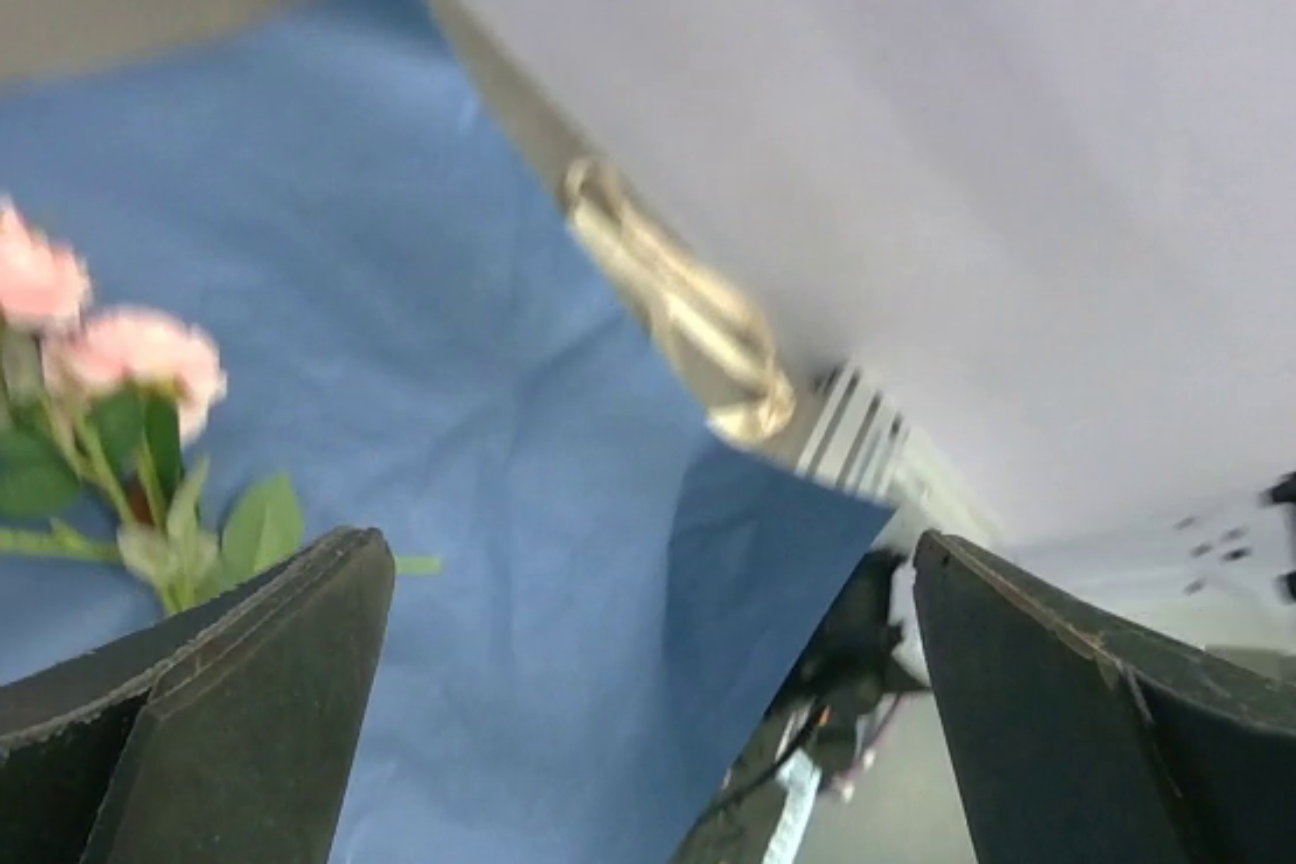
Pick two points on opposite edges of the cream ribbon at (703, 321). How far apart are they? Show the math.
Actual size ≈ 25.9 cm
Edges: (587, 159), (781, 431)
Size in the image = √((781 - 587)² + (431 - 159)²) = 334 px
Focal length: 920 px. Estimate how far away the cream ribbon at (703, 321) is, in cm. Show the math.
Depth = focal length × actual size / size in the image = 920 × 25.9 / 334 = 71.3 cm
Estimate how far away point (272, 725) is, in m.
0.103
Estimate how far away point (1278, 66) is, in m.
0.556
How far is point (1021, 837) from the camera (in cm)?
10.5
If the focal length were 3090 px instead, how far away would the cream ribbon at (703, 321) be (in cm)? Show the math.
Depth = focal length × actual size / size in the image = 3090 × 25.9 / 334 = 239.6 cm
